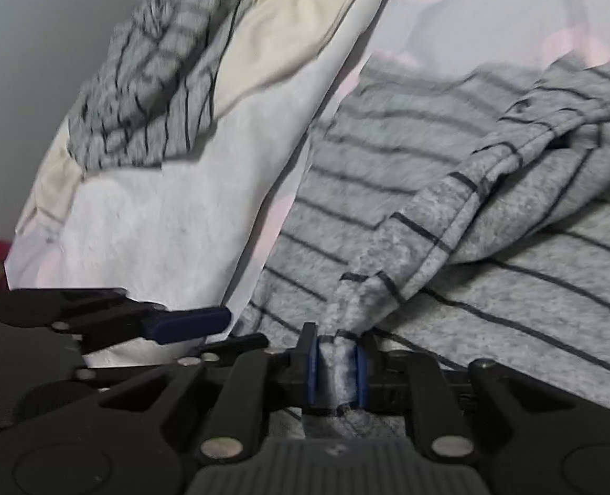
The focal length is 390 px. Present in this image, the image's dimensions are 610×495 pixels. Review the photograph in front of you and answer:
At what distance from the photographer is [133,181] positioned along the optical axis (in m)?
0.345

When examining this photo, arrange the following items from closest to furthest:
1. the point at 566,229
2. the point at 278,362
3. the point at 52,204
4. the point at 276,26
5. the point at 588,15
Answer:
the point at 278,362
the point at 566,229
the point at 588,15
the point at 276,26
the point at 52,204

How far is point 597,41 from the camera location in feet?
0.720

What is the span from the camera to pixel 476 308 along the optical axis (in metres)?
0.195

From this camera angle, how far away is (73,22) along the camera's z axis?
992 millimetres

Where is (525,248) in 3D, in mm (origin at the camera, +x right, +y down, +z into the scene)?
(120, 1, 193)

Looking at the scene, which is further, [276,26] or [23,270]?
[23,270]

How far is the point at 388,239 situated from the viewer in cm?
13.5

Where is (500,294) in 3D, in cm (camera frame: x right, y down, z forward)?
(10.3, 2.5, 19.1)

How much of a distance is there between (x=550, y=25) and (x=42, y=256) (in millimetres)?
634

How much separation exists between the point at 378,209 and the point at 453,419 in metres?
0.194

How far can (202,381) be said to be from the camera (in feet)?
0.281

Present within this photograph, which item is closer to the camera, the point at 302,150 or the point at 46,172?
the point at 302,150

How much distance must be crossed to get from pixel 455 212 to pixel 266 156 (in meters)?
0.192

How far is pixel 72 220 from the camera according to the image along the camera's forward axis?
36.7 centimetres

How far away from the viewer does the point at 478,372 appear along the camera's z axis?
8.1 centimetres

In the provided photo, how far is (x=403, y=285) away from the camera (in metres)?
0.133

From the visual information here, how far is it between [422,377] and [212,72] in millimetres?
321

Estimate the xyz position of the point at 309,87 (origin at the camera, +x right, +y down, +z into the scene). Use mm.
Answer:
(2, -132, 309)

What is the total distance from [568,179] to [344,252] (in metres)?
0.140

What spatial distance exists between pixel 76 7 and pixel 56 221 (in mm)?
1019

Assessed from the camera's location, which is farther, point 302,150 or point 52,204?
point 52,204

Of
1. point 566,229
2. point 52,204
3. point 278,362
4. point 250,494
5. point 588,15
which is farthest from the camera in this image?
point 52,204
